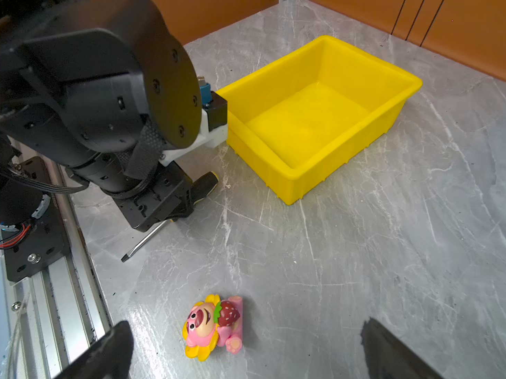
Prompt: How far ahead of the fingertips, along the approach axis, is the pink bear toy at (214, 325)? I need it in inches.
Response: 3.2 in

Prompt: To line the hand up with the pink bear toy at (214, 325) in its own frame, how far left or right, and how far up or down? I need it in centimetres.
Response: left 2.9 cm, down 10.9 cm

